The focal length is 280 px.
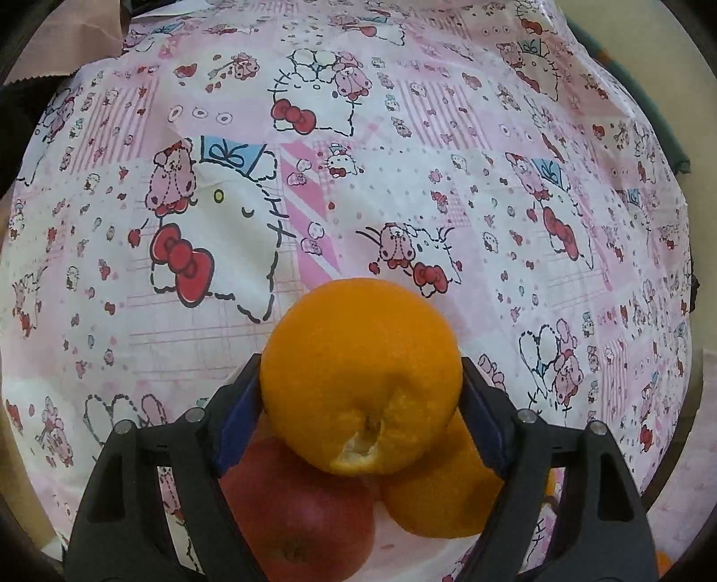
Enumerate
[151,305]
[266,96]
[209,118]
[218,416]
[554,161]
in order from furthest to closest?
[554,161]
[266,96]
[209,118]
[151,305]
[218,416]

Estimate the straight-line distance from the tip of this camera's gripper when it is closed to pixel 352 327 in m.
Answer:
0.054

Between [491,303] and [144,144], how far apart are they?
30.4 centimetres

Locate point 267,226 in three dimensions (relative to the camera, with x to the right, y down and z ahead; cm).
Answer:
(-5.7, -3.7, 16.0)

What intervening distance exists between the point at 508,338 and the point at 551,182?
0.196 meters

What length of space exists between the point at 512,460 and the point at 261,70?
1.051 ft

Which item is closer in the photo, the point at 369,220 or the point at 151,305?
the point at 151,305

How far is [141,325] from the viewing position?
0.126 meters

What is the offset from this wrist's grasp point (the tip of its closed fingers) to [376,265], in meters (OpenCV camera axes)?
(0.010, -0.048, 0.045)

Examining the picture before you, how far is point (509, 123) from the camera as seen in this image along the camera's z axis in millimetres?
253

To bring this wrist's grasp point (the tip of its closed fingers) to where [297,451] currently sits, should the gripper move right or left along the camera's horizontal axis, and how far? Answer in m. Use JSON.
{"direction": "left", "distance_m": 0.021}

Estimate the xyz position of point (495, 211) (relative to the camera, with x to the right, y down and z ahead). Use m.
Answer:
(0.120, -0.067, 0.217)

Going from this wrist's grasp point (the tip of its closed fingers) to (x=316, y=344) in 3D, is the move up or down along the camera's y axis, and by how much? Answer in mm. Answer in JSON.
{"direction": "up", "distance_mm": 18}

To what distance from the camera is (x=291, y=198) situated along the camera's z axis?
17.4cm

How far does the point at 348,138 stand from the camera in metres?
0.202

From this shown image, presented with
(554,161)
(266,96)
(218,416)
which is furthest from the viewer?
(554,161)

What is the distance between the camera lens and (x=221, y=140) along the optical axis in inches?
6.57

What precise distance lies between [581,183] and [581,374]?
25.8 cm

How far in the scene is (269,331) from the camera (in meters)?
0.151

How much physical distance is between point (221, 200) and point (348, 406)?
0.487 feet

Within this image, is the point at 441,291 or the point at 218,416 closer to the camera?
the point at 218,416

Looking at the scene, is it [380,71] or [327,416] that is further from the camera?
[380,71]

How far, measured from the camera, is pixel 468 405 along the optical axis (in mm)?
87

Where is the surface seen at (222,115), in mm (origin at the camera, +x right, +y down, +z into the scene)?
(-113, -141, 174)

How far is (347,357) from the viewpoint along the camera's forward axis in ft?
0.253

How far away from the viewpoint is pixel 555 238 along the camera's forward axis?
8.69 inches
